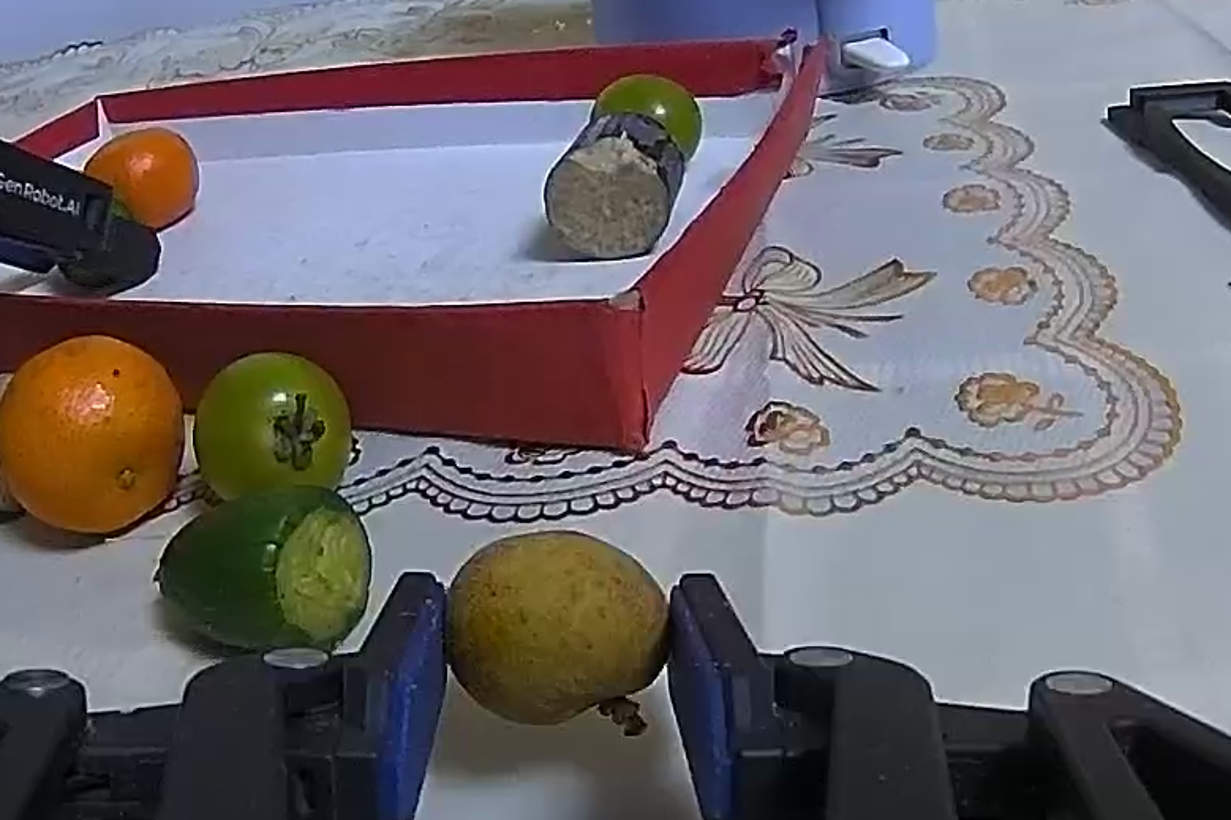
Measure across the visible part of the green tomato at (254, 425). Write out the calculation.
Actual size ≈ 3.3 cm
Opposite edges: (194, 434), (349, 413)
Size in pixels = √((349 − 194)² + (434 − 413)²) = 156 px
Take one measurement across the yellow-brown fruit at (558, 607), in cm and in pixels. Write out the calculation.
Actual size ≈ 2.3 cm
Opposite edges: (548, 726), (565, 531)
Size in pixels = √((565 − 548)² + (726 − 531)²) = 196 px
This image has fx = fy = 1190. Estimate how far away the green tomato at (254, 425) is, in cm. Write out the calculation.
Distance from the camera = focal length × actual size ÷ size in pixels = 1190 × 3.3 ÷ 156 = 25.2 cm
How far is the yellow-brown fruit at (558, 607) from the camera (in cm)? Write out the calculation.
Distance from the camera = focal length × actual size ÷ size in pixels = 1190 × 2.3 ÷ 196 = 14.0 cm
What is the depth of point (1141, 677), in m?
0.165
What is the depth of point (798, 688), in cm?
9.9
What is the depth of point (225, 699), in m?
0.087
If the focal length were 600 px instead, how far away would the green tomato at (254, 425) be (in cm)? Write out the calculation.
Distance from the camera = focal length × actual size ÷ size in pixels = 600 × 3.3 ÷ 156 = 12.7 cm
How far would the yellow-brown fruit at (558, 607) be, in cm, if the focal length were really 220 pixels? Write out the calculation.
Distance from the camera = focal length × actual size ÷ size in pixels = 220 × 2.3 ÷ 196 = 2.6 cm
